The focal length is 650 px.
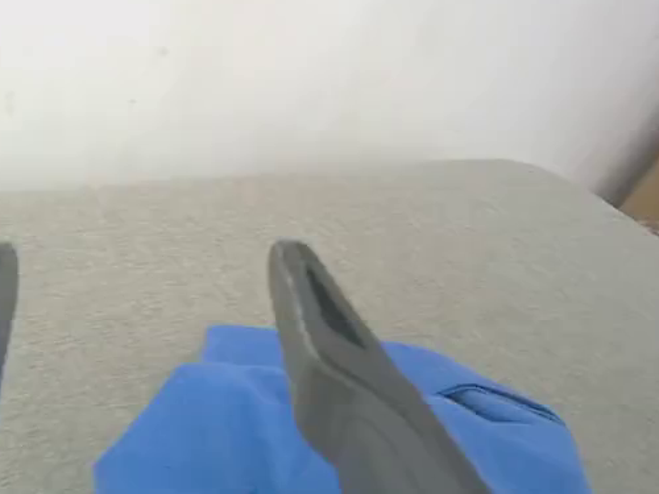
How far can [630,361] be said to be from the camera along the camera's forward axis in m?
0.450

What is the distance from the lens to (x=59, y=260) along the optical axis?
0.318m

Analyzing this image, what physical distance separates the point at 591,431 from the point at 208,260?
210 millimetres

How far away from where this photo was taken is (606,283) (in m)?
0.525

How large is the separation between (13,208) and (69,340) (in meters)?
0.106

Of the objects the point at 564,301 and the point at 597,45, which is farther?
the point at 597,45

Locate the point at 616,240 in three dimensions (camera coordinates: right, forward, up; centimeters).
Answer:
(22.9, 60.6, 0.8)

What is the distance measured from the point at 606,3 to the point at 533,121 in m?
0.163

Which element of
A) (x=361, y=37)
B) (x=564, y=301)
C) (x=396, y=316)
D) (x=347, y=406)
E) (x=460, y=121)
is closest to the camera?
(x=347, y=406)

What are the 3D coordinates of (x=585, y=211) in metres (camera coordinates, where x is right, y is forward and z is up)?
(0.219, 0.642, 0.034)

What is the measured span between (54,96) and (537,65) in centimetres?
55.8

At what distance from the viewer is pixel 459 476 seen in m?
0.071

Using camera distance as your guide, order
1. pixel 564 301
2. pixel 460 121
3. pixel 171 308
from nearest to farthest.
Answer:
pixel 171 308
pixel 564 301
pixel 460 121

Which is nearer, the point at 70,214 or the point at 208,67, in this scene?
the point at 70,214

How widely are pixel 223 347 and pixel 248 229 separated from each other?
0.384 feet

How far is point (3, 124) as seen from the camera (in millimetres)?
464

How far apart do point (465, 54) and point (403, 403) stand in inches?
26.96

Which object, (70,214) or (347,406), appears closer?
(347,406)

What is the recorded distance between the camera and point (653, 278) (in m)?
0.569

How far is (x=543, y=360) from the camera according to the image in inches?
16.14

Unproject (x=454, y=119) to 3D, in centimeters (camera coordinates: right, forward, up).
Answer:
(13.9, 78.9, 14.6)

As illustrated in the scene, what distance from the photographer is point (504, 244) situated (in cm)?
51.4

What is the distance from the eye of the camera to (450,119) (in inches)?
30.92
